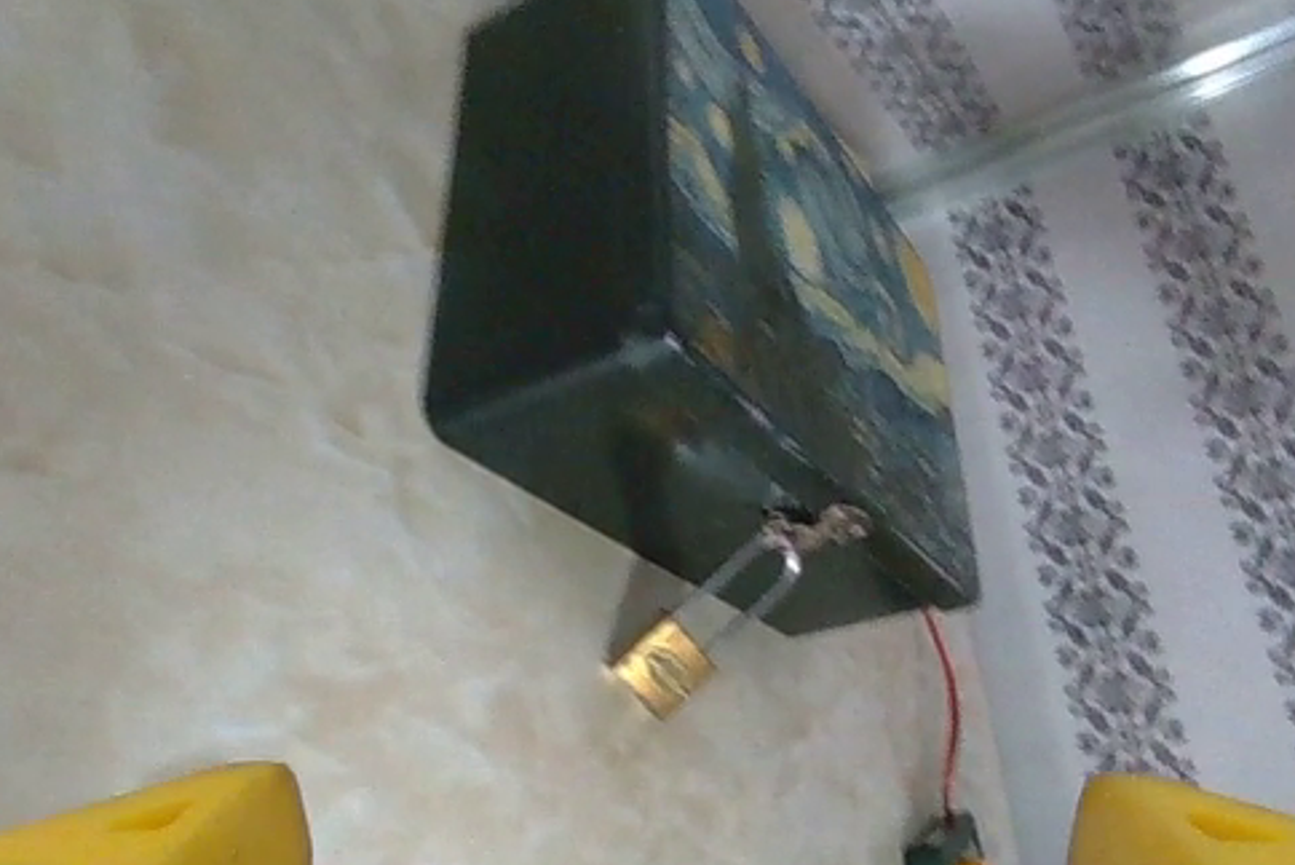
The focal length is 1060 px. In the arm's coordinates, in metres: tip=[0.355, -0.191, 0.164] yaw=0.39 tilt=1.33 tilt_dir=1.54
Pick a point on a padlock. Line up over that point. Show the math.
Padlock: pixel (667, 660)
Going straight down, the gripper lands: left of the picture
Offset right in the picture ≈ 0.187 m
Offset up in the picture ≈ 0.116 m
Picture right, in the arm's axes = (cos(yaw), sin(yaw)) = (cos(0.39), sin(0.39)) = (0.925, 0.380)
Picture up, in the arm's axes = (-sin(yaw), cos(yaw)) = (-0.380, 0.925)
Move = offset right · picture right + offset up · picture up = 0.187 · (0.925, 0.380) + 0.116 · (-0.380, 0.925) = (0.129, 0.178) m
Target = tip + move = (0.355, -0.191) + (0.129, 0.178) = (0.484, -0.013) m
Distance to move = √(0.129² + 0.178²) = 0.220 m
Lined up before the move (within 0.02 m)? 0.220 ≥ 0.02, so no
